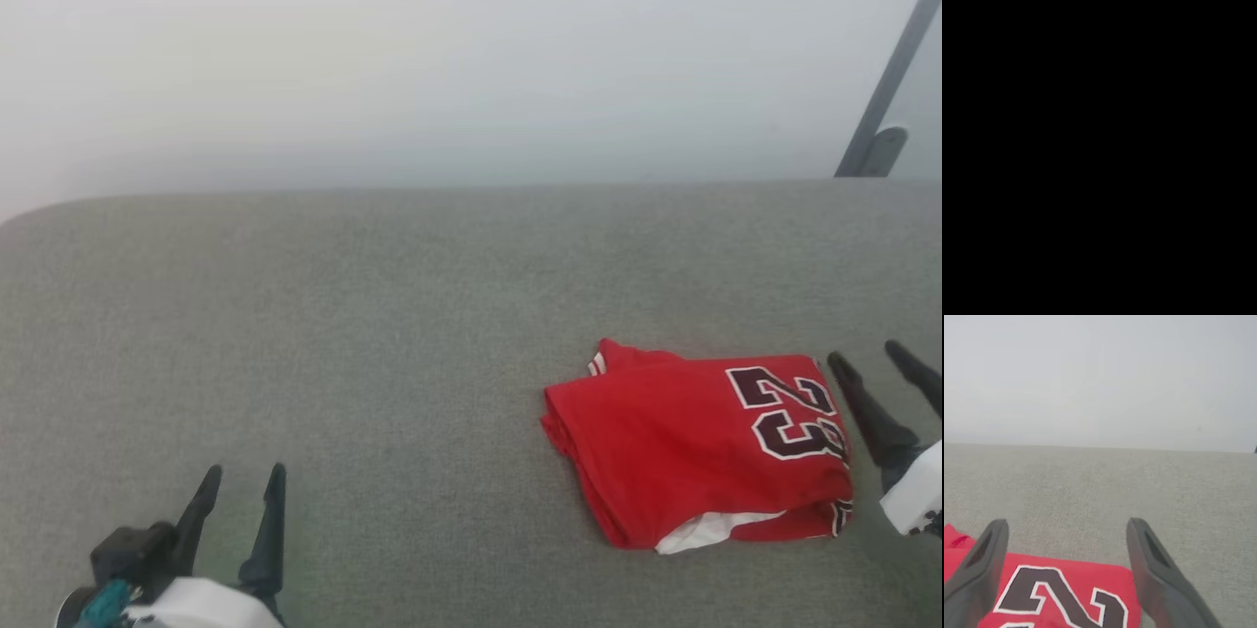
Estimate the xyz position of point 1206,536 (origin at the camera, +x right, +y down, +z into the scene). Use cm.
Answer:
(9.5, 5.9, 27.7)

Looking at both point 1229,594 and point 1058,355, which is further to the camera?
point 1058,355

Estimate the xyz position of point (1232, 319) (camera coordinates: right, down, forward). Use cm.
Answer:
(20.0, -23.3, 46.9)

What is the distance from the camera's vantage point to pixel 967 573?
7.4cm

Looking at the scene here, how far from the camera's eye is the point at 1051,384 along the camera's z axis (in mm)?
557

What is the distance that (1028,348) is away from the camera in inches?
20.48

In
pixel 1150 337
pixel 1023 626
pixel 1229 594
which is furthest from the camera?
pixel 1150 337

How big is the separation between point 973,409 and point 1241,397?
522 mm

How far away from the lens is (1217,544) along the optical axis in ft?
0.884

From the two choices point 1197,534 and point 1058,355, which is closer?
point 1197,534

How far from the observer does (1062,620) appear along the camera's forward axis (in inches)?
6.55

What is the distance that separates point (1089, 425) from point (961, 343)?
293mm

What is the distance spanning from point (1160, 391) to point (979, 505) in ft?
1.258

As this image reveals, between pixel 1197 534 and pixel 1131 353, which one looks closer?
pixel 1197 534

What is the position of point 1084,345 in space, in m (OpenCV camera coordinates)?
(-0.028, -0.220, 0.511)

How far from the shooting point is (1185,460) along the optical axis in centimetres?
38.6

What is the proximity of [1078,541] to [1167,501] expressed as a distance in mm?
107

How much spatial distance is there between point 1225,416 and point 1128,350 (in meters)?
0.216

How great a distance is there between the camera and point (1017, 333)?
0.507m

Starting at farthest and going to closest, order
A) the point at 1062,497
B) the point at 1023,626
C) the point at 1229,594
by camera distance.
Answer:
the point at 1062,497, the point at 1229,594, the point at 1023,626

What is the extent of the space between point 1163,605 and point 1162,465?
0.308 meters

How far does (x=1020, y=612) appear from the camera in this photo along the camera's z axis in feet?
0.546

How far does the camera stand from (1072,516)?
0.297m
